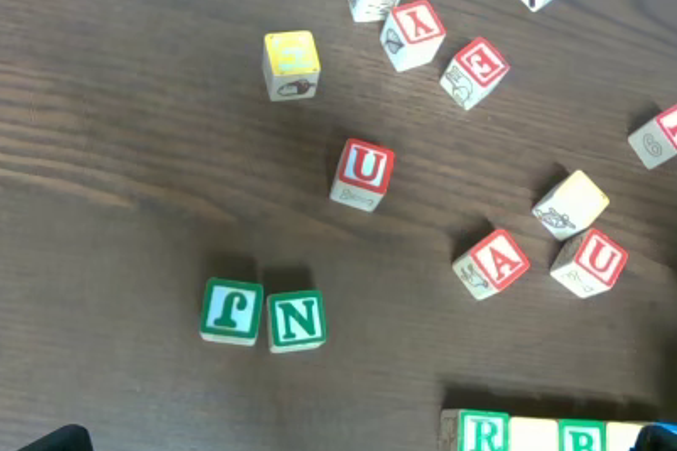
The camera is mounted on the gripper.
<question>If the frame were rotated by two half-turns, where would the red-lettered cube located at 493,262 sit relative to the skewed yellow cube located at 291,58, left or right?</question>
<answer>right</answer>
<question>Which side of the image centre has room free of the red-lettered cube located at 493,262, left or right?</question>
<answer>left</answer>
